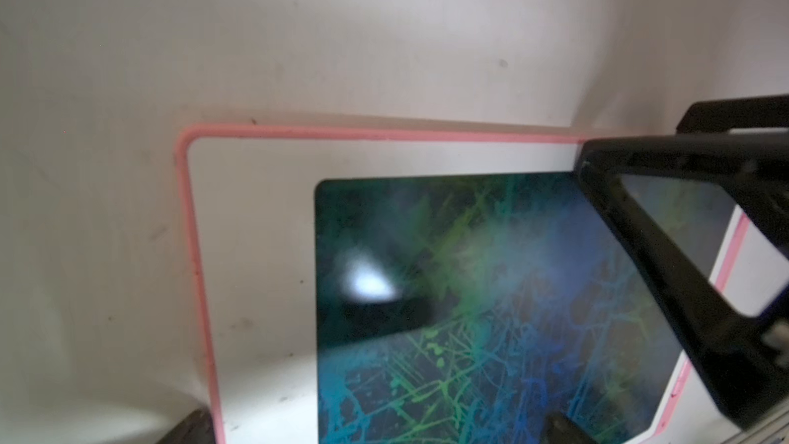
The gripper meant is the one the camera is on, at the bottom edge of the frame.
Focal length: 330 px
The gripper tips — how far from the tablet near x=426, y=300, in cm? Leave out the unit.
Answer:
3.8
